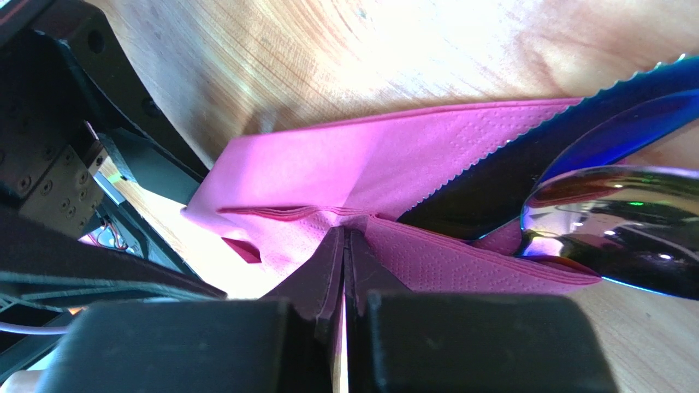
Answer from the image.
**Question:** After mirroring the image left-to-right, on which side of the gripper, left or right, would the shiny purplish spoon at (612,208) sit?
**Answer:** left

**Question:** Would a small pan to the right move the shiny purplish spoon at (612,208) closer to the edge of the picture?
**Answer:** no

